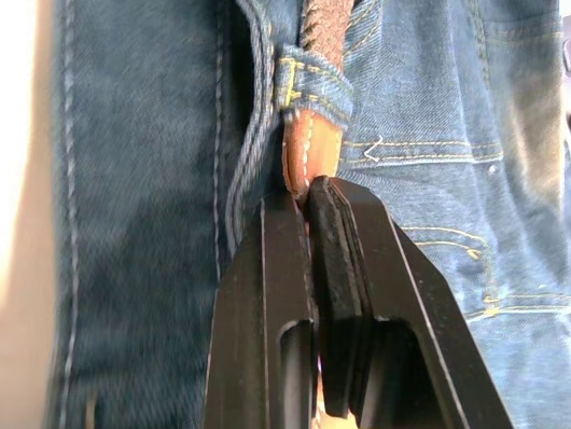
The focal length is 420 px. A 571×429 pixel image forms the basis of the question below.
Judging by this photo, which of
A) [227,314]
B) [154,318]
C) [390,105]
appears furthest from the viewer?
[390,105]

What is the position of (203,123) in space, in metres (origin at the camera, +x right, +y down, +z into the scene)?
(-0.020, -0.022, 0.101)

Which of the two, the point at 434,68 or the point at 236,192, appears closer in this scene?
the point at 236,192

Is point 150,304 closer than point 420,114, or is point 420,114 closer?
point 150,304

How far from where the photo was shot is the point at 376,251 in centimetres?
6.7

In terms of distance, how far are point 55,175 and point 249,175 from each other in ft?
0.129

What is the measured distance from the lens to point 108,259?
85 millimetres

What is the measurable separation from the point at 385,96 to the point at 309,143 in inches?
2.49

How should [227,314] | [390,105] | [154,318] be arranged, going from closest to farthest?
[227,314]
[154,318]
[390,105]

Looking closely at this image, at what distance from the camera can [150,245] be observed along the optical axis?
0.090 m

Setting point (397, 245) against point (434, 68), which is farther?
point (434, 68)

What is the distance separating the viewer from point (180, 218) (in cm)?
9.5

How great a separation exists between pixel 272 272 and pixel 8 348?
0.054 meters

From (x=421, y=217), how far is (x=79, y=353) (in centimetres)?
10.6

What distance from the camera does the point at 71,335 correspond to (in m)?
0.080

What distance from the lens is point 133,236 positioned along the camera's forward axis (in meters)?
0.088

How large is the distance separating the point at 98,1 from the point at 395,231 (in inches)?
3.11

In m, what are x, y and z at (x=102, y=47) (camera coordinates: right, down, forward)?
(-0.040, -0.036, 0.090)

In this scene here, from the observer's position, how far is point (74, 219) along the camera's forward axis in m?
0.083

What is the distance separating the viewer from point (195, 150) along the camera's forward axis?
0.324 feet

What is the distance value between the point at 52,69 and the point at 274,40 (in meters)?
0.047

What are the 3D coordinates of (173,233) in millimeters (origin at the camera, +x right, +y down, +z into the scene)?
(-25, 4, 93)

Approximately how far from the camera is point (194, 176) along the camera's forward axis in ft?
0.320
